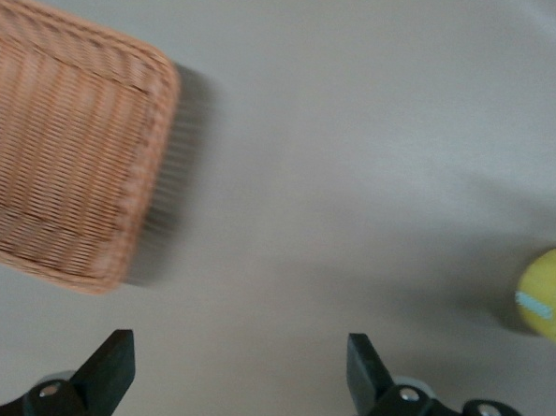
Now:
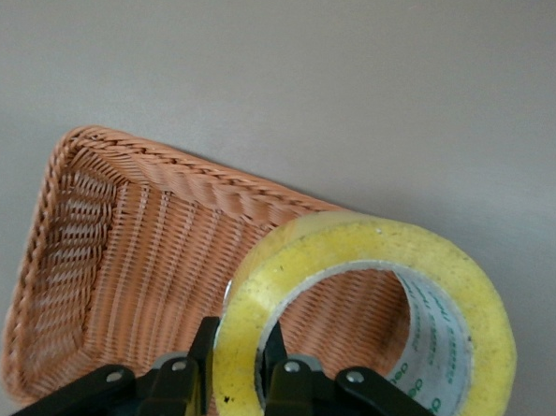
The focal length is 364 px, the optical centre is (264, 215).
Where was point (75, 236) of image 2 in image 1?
out of view
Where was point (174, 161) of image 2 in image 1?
out of view
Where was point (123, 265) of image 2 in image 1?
out of view
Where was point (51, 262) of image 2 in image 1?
out of view
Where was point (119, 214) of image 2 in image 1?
out of view
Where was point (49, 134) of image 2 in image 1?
out of view
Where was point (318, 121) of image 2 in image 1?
out of view
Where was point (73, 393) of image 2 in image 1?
on the gripper
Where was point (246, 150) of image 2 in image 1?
out of view
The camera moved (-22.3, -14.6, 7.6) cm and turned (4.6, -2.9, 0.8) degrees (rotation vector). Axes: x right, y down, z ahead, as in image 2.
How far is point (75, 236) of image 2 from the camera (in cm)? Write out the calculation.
Match in image 1: out of view, so can't triangulate
Depth ≈ 31.6 cm
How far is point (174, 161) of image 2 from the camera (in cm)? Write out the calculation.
Match in image 1: out of view, so can't triangulate
Depth ≈ 27.6 cm
